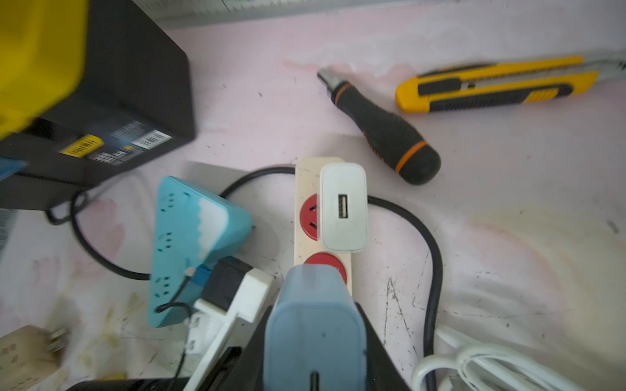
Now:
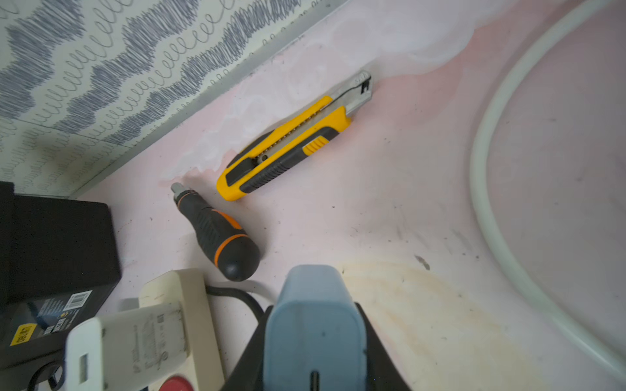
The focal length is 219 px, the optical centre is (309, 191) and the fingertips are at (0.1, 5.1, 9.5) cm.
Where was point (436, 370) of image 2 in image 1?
[596, 306]
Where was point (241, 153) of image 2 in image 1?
[440, 71]
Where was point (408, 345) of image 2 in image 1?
[574, 282]
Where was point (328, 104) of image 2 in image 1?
[575, 65]
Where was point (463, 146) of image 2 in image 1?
out of view
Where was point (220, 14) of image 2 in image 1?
out of view
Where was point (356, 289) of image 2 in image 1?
[531, 229]
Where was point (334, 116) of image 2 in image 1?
[580, 78]
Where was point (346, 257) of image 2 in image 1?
[527, 202]
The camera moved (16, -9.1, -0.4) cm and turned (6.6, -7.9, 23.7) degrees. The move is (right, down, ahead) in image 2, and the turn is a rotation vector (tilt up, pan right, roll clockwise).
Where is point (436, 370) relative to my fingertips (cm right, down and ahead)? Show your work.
Same point in image 1: (596, 306)
Lens distortion: small
Corrected for the turn = (596, 306) rotated by (-6.6, 7.9, -23.7) degrees = (752, 199)
Shift in x = 752 - 436 = 316 px
Pixels from centre = 752 - 309 = 443 px
Depth = (focal length × move right - pixels from centre × move ahead) / shift = (219 × 16 - 443 × (-0.4)) / 316 = (3504 - (-177.2)) / 316 = 3681.2 / 316 = 11.6 cm
Right of the camera ≈ 6.7 cm
Down from the camera ≈ 8.9 cm
Offset = (right, down, depth) - fingertips = (6.7, 8.9, 11.6) - (0.1, 5.1, 9.5) = (6.6, 3.8, 2.1) cm
Is that point where the fingertips would close? no
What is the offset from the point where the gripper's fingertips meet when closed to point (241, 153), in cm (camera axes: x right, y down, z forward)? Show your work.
Same point in image 1: (440, 71)
Lens distortion: small
Corrected for the turn = (440, 71) rotated by (-6.6, 7.9, -23.7) degrees = (416, 46)
Shift in x = 416 - 241 = 175 px
Pixels from centre = 416 - 309 = 107 px
Depth = (focal length × move right - pixels from centre × move ahead) / shift = (219 × 16 - 107 × (-0.4)) / 175 = (3504 - (-42.8)) / 175 = 3546.8 / 175 = 20.3 cm
Right of the camera ≈ -6.3 cm
Down from the camera ≈ -3.3 cm
Offset = (right, down, depth) - fingertips = (-6.3, -3.3, 20.3) - (0.1, 5.1, 9.5) = (-6.4, -8.4, 10.8) cm
Is that point where the fingertips would close? no
